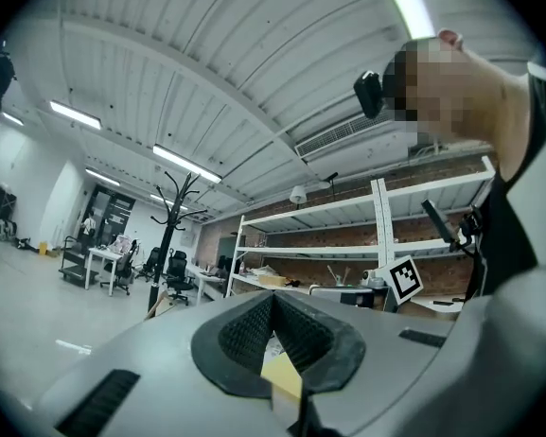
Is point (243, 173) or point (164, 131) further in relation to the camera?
point (243, 173)

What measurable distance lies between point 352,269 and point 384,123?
1614mm

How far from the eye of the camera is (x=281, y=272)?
2.223 metres

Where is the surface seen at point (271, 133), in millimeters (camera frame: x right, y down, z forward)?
(-18, -1006, 1557)

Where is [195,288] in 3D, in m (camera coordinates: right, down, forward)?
(-2.501, 2.278, 3.966)

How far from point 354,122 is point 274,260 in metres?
2.259

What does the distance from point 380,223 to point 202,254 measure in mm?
5313

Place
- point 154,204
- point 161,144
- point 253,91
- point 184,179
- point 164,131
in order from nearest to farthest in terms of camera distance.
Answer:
point 253,91, point 164,131, point 161,144, point 184,179, point 154,204

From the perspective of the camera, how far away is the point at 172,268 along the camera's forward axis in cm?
283.8

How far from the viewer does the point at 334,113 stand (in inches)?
54.38

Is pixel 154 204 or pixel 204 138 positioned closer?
pixel 204 138

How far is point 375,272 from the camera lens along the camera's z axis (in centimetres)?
24.0

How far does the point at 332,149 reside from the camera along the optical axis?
158.4cm

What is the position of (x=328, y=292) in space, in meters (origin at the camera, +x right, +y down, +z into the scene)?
(0.096, 0.126, 0.218)

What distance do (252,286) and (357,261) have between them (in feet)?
6.572

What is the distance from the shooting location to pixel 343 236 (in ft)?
5.671

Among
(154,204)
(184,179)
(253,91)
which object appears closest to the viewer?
(253,91)

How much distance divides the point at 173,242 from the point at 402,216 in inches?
261.69

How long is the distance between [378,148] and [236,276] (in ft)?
8.131

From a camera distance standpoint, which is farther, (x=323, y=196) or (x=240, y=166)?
(x=240, y=166)

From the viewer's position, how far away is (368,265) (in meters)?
1.414

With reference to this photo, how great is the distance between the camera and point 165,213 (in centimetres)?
489.2

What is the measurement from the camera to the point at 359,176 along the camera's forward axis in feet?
5.688
